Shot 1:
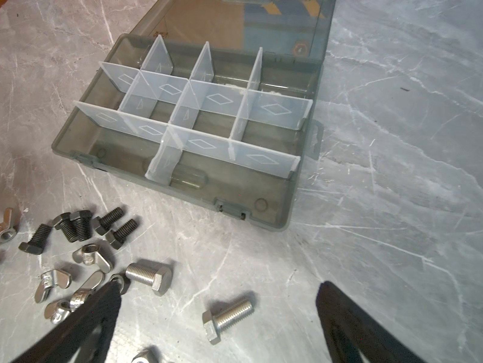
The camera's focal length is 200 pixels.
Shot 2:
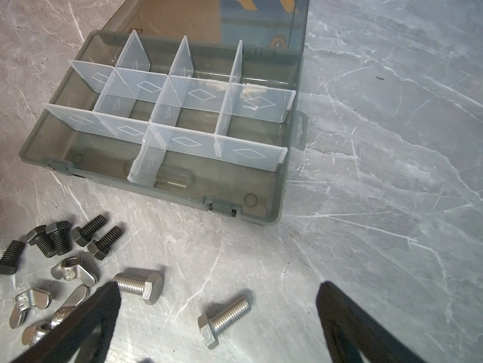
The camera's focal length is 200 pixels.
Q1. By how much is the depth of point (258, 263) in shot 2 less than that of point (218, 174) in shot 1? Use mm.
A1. 38 mm

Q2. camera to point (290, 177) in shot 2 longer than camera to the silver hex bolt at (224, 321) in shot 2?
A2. yep

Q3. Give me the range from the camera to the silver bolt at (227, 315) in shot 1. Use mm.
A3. approximately 201 mm

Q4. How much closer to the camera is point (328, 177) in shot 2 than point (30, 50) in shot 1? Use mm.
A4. 109 mm

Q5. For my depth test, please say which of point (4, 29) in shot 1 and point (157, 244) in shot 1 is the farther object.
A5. point (4, 29) in shot 1

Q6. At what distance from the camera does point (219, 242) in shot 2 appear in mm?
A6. approximately 228 mm

